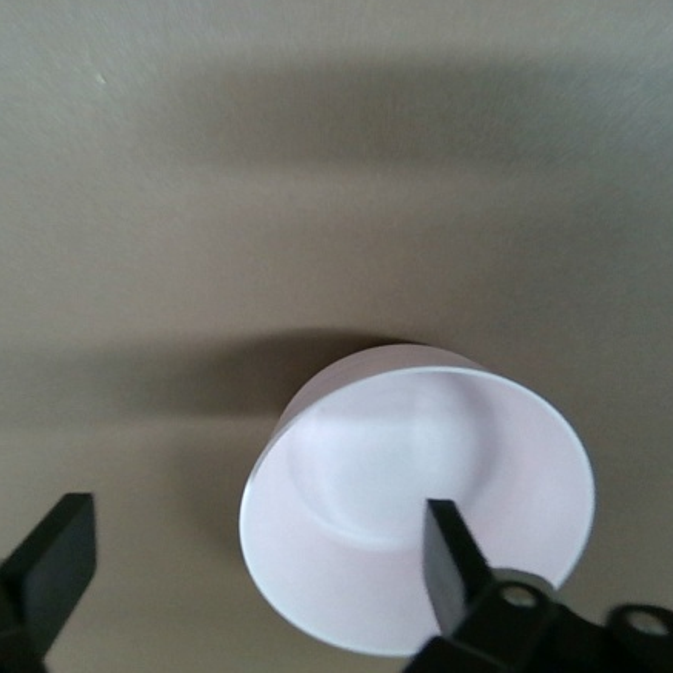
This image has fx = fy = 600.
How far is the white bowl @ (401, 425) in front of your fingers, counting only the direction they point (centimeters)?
7.2cm.
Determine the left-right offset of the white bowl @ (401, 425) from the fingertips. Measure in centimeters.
Right: 5.1cm.
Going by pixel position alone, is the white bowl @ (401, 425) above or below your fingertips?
Above.
